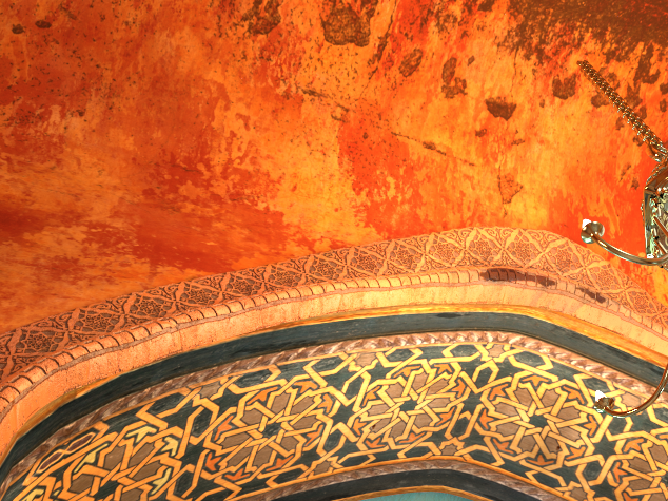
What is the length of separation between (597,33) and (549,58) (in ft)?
0.84

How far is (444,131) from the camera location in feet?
13.4

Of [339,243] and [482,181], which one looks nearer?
[339,243]

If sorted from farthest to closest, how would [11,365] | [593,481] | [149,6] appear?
[593,481], [149,6], [11,365]

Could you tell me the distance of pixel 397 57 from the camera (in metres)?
4.07

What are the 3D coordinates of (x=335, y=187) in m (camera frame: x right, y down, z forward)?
(0.01, -0.26, 3.84)

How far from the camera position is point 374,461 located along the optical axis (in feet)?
13.3

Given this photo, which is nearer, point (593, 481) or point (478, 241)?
point (478, 241)

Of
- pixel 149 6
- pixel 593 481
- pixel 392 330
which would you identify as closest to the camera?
pixel 392 330

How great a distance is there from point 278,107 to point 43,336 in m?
1.58

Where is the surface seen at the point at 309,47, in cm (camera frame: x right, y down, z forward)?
(-11, -86, 399)

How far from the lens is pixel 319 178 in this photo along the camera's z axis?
3.84 m

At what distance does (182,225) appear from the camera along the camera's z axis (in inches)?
139

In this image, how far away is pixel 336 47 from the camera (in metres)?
4.01

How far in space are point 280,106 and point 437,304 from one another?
1.09 meters

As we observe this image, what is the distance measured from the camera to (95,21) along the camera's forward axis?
381 centimetres

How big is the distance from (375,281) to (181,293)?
2.40ft

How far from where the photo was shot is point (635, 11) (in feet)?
13.4

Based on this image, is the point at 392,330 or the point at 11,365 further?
the point at 392,330

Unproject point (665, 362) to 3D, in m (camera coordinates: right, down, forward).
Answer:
(1.47, 0.49, 3.79)

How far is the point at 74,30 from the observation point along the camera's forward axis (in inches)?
149

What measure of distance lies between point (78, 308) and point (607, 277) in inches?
89.2

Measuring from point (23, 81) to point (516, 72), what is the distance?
6.79ft
